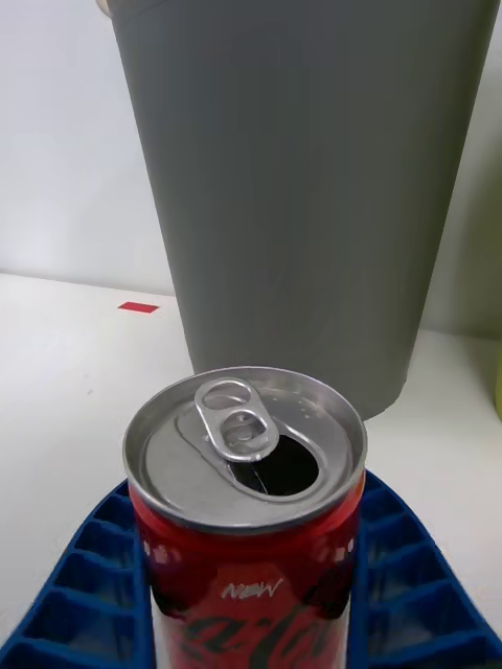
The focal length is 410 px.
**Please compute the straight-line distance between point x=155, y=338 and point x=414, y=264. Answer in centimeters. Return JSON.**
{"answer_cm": 24.0}

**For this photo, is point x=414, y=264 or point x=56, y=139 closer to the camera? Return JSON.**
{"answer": "point x=414, y=264"}

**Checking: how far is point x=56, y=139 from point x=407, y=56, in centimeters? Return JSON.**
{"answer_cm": 41.4}

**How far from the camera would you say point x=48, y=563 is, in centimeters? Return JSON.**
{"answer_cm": 17.8}

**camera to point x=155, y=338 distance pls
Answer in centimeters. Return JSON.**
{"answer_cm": 37.7}

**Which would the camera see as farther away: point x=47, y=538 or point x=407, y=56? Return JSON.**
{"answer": "point x=47, y=538"}

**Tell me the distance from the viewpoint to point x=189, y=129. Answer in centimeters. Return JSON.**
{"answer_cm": 18.0}

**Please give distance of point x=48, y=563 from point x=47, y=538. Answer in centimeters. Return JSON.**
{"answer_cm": 1.4}

